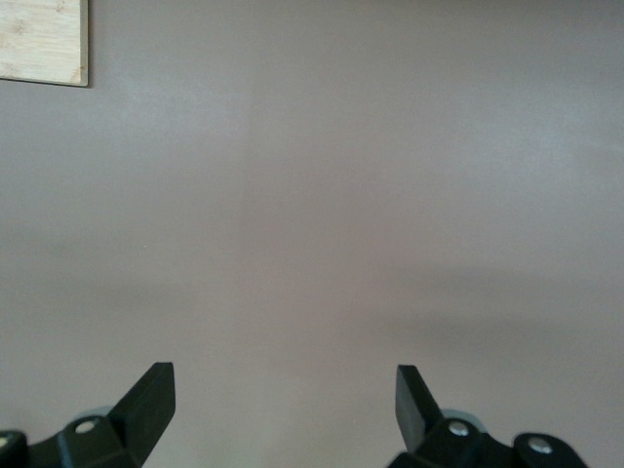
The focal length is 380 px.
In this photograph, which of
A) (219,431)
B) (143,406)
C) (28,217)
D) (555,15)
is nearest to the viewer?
(143,406)

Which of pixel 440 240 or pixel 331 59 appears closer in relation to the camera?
pixel 331 59

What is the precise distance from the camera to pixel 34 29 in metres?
0.514

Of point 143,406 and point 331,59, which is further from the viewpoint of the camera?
point 331,59

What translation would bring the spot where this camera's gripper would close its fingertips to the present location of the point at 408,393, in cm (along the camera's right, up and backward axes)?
(4.3, 0.5, 3.4)

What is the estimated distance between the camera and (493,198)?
54.0cm

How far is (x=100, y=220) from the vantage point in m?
0.558

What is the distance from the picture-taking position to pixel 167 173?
54.4 cm

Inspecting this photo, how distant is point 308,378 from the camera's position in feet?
1.942

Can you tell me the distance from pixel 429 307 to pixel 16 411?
686 mm

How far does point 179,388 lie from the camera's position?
0.600 m

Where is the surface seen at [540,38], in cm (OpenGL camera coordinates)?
(30.4, 26.5, -50.3)

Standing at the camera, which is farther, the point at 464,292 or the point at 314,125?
the point at 464,292

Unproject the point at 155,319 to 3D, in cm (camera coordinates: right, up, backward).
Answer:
(-24.6, -13.0, -58.1)

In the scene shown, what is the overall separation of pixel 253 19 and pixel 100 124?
0.262 meters

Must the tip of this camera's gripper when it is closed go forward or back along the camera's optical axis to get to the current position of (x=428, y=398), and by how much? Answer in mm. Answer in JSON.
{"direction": "back", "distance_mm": 44}

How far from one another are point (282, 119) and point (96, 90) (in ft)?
0.874

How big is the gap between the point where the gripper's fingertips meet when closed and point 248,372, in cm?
46.6

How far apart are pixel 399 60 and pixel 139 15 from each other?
35.9 cm

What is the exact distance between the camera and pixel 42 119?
536 millimetres

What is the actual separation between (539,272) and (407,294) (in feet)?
0.651

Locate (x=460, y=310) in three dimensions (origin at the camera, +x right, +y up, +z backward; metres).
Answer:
(0.221, -0.113, -0.568)

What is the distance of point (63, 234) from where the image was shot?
1.846ft

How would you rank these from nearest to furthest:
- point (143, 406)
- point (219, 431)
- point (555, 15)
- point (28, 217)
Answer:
point (143, 406)
point (555, 15)
point (28, 217)
point (219, 431)

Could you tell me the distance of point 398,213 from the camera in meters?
0.546

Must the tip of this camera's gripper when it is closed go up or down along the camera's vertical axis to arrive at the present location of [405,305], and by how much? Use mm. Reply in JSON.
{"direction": "down", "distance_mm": 46}

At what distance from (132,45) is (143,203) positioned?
0.218 metres
